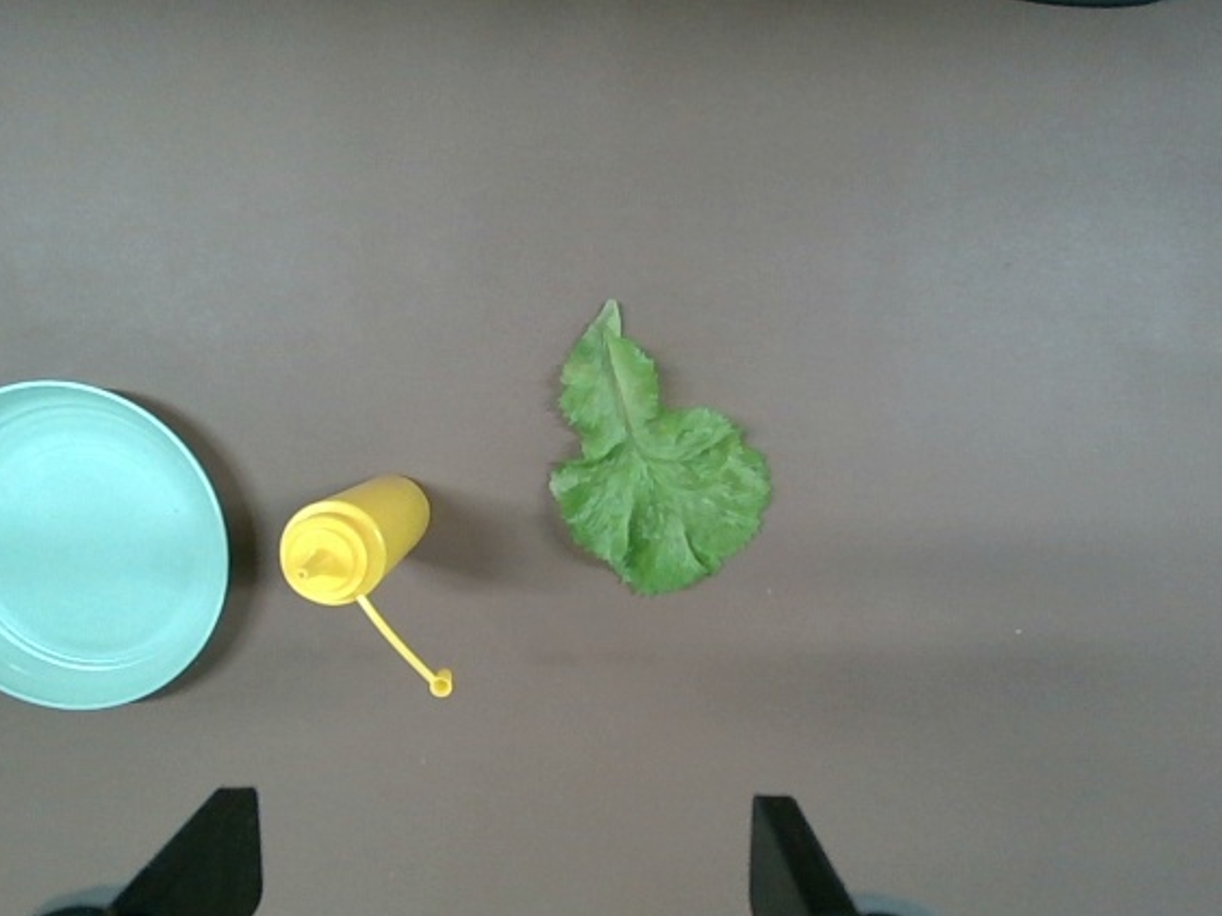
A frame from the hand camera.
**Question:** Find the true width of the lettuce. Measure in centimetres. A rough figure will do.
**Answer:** 10 cm

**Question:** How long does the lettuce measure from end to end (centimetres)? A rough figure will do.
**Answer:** 14 cm

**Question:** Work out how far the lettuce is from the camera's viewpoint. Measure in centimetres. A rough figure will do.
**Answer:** 50 cm

